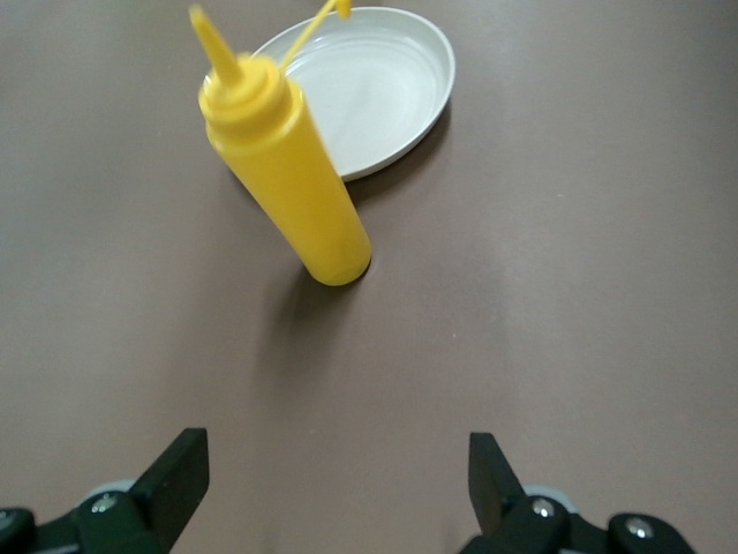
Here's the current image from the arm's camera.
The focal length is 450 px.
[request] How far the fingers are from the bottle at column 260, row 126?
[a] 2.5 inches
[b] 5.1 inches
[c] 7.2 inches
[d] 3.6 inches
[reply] b
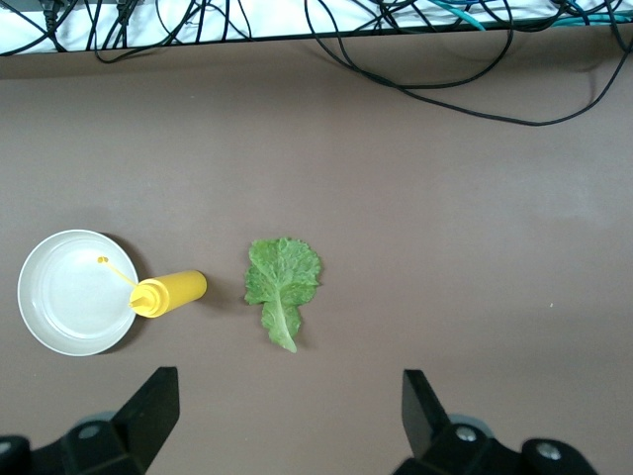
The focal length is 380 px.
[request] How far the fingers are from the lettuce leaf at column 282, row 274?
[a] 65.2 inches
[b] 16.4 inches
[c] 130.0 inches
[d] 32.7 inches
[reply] b
